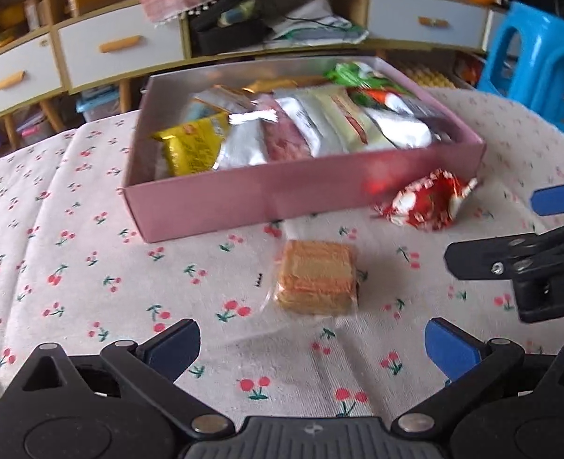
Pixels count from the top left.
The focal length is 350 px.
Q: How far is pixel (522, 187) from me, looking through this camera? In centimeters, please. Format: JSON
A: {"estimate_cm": 25.4}
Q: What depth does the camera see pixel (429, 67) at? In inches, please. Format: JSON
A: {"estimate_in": 49.6}
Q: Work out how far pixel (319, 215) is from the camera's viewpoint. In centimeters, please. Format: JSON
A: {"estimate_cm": 23.1}
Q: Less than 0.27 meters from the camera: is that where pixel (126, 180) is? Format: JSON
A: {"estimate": true}
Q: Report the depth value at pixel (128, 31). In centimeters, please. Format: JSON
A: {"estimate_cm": 78.7}
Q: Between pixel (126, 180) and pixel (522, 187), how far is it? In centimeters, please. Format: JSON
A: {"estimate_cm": 30.9}
